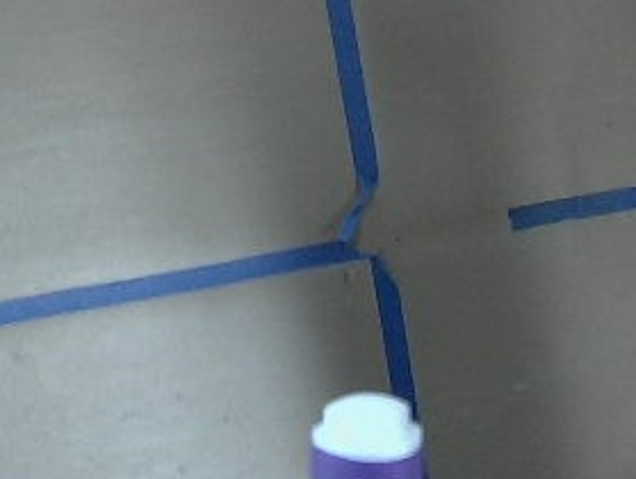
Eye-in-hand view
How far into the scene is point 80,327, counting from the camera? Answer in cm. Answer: The depth is 44.7cm.
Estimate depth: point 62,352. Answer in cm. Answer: Estimated at 44.8cm.
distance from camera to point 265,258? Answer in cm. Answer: I'd estimate 44.5cm.
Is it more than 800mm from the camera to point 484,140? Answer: Nope
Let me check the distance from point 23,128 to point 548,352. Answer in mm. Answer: Best guess: 242mm.
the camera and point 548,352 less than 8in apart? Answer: Nope
